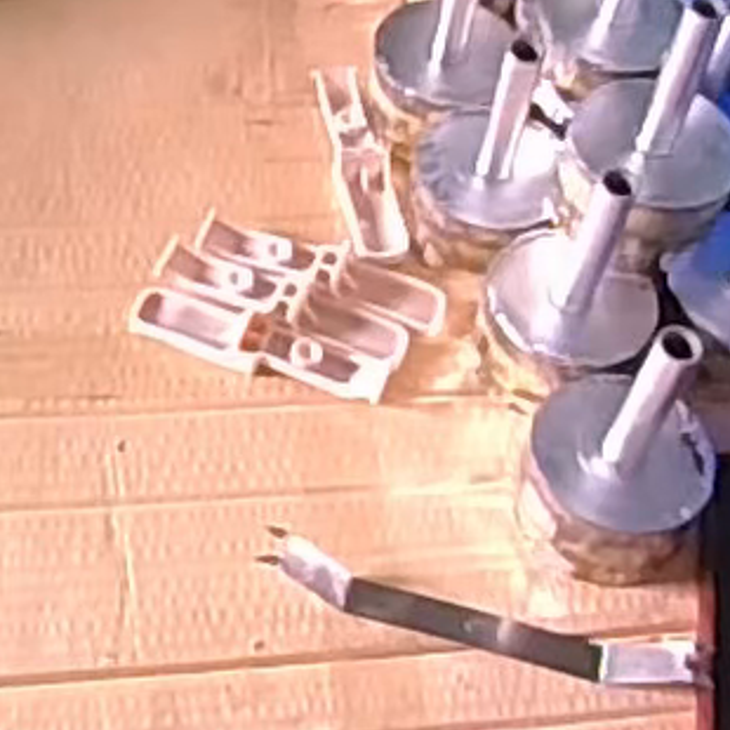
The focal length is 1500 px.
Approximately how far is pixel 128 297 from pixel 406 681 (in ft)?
0.599

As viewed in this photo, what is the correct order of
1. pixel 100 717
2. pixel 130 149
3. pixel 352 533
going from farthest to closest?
pixel 130 149 → pixel 352 533 → pixel 100 717

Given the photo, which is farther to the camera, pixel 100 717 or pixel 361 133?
pixel 361 133

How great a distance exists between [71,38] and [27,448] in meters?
0.209

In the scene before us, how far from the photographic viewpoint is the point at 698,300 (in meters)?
0.572

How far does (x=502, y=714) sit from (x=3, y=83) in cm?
33.3

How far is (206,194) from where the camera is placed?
617 millimetres

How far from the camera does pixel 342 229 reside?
609mm

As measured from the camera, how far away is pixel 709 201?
0.543m

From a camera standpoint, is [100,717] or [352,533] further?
[352,533]

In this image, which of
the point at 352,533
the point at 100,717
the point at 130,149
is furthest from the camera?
the point at 130,149

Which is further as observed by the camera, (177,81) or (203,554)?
(177,81)

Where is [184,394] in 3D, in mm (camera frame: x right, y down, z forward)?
(-68, 11, 561)

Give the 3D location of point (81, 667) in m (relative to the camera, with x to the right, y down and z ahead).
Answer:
(-0.094, 0.100, 0.494)

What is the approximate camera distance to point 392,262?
60.0cm

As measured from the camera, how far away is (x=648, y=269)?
0.562 m

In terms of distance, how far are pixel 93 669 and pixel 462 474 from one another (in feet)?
0.503

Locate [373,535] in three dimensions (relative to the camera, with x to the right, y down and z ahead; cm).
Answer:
(0.2, 6.0, 53.8)

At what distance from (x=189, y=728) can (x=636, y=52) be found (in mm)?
304

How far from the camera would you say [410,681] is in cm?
51.2

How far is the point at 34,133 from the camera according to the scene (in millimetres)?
618

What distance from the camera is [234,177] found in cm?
62.3

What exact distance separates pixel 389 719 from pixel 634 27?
0.276 meters
